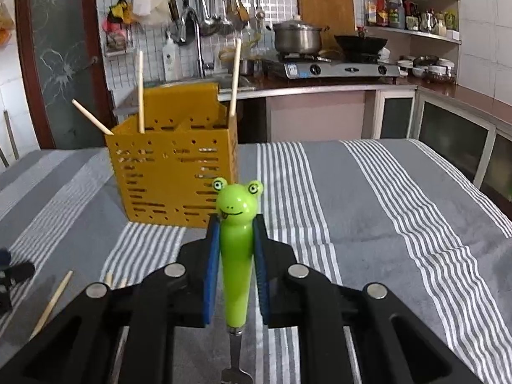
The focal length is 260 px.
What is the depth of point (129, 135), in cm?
27.5
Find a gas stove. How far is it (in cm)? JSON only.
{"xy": [300, 67], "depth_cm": 106.7}
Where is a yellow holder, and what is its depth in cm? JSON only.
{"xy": [165, 169], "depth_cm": 28.9}
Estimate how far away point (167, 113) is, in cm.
34.0
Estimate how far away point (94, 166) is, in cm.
47.3
